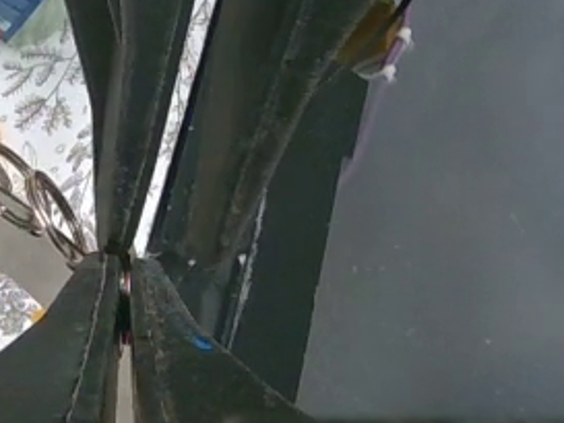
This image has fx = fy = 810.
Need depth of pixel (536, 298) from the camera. ~26.5 inches
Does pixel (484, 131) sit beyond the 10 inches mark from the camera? yes
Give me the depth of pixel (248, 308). ~19.9 inches
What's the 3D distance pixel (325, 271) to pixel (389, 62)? ~6.7 inches
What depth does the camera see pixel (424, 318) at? ~23.5 inches
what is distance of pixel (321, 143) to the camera ~22.2 inches
